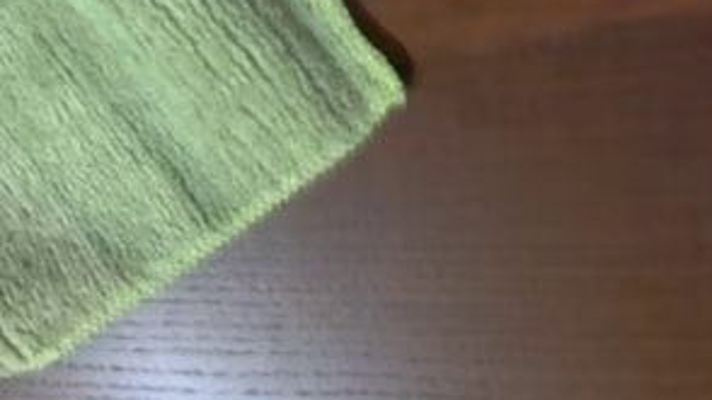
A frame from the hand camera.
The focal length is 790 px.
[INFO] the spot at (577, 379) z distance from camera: 8 inches
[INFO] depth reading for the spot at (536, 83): 7 inches
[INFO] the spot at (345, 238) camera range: 8 inches
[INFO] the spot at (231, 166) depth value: 8 inches
